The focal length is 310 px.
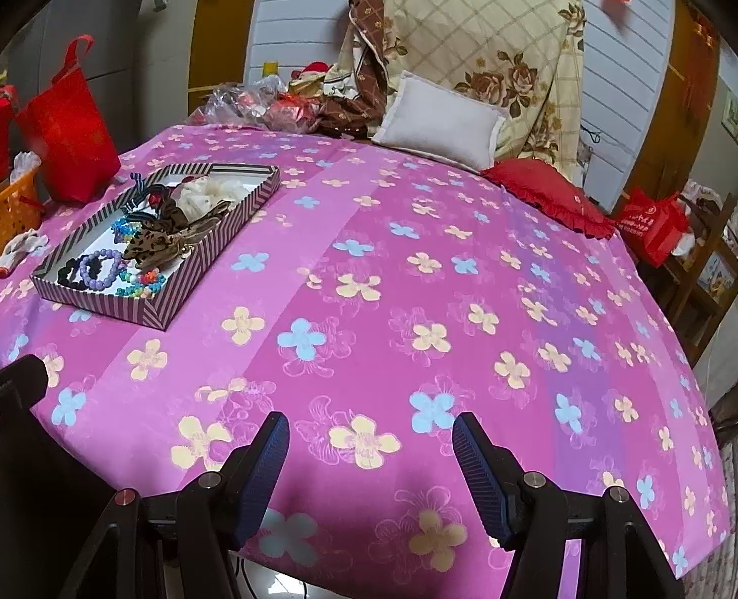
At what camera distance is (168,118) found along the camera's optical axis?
1230mm

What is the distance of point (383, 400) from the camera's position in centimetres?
21.6

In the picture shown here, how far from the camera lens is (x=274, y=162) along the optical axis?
57.4cm

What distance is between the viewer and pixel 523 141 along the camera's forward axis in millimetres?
962

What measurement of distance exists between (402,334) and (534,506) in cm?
21.4

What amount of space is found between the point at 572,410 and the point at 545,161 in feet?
3.521

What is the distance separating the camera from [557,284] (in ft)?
1.345

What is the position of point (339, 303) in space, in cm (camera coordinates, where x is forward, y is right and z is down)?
(28.6, -2.7, 0.3)

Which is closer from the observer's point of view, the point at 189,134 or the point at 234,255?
the point at 234,255

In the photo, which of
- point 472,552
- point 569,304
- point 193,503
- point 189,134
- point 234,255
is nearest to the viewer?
point 193,503

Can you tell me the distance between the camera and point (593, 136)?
90.9 centimetres

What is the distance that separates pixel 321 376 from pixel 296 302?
0.083 metres

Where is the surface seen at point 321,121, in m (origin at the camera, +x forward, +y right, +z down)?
(0.946, -0.160, -0.626)

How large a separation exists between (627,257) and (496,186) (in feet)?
1.375

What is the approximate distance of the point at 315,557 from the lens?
0.126 m

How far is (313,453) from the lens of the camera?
0.176m

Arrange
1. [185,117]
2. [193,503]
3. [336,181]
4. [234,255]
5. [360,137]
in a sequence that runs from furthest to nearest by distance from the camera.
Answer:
[185,117]
[360,137]
[336,181]
[234,255]
[193,503]

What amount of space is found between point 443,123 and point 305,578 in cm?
114.9

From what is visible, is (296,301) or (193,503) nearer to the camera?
(193,503)

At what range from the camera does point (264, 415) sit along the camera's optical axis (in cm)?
19.0

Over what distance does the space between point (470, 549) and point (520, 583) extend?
15.1 cm

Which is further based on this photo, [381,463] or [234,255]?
[234,255]

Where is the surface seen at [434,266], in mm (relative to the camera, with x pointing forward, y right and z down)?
(363, 78, -40)
